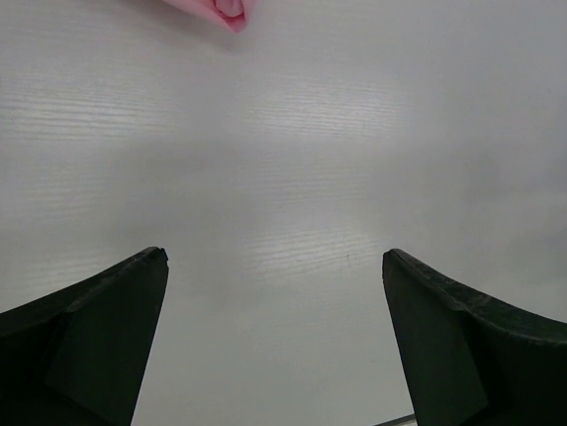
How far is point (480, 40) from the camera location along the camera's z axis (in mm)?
366

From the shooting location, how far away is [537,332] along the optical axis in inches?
2.67

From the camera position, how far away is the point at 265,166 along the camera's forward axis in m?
0.314

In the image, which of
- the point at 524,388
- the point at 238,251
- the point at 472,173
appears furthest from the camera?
the point at 472,173

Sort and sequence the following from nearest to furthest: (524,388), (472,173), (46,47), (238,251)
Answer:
(524,388) → (46,47) → (238,251) → (472,173)

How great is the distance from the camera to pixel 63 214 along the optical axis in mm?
271

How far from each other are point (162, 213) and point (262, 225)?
0.261 ft

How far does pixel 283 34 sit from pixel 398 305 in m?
0.245

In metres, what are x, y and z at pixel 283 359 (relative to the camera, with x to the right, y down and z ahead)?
(0.000, 0.131, 0.348)

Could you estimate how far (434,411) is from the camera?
99mm

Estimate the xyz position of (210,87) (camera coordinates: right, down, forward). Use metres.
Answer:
(-0.055, -0.094, 0.290)

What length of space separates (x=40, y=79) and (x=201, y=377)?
253 millimetres

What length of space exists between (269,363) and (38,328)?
0.962 ft

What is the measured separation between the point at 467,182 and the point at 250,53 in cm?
24.9

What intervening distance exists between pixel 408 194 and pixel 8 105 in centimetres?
32.2

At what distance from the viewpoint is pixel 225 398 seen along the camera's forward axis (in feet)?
1.100

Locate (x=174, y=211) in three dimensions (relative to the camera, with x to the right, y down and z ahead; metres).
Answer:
(-0.083, -0.001, 0.296)

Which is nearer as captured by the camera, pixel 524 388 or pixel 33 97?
pixel 524 388

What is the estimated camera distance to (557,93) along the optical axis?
1.352ft

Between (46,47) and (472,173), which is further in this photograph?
(472,173)

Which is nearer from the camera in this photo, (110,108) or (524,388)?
(524,388)

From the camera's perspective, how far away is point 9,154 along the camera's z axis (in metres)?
0.255

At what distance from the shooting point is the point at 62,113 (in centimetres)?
26.1
